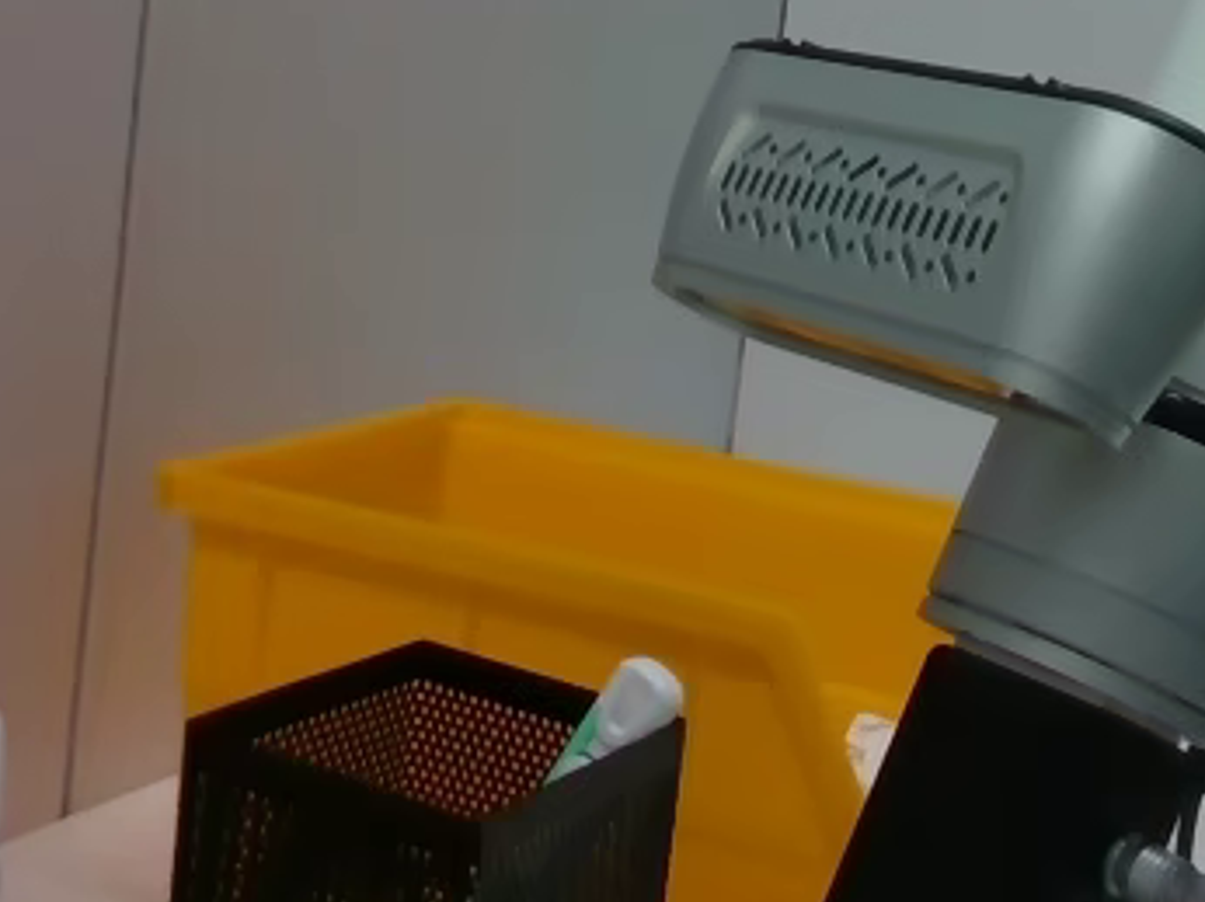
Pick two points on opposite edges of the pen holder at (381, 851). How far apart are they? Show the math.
Physical span: about 9.5 cm
Opposite edges: (179, 830), (670, 830)
Apparent span = 670 - 179 = 491 px
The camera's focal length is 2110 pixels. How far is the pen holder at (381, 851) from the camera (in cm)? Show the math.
Distance from the camera = focal length * physical span / apparent span = 2110 * 9.5 / 491 = 40.8 cm
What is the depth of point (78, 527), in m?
0.609
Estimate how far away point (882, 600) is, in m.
0.625
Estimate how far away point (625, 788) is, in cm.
42.2
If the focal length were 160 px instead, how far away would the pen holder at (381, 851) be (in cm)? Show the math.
Distance from the camera = focal length * physical span / apparent span = 160 * 9.5 / 491 = 3.1 cm
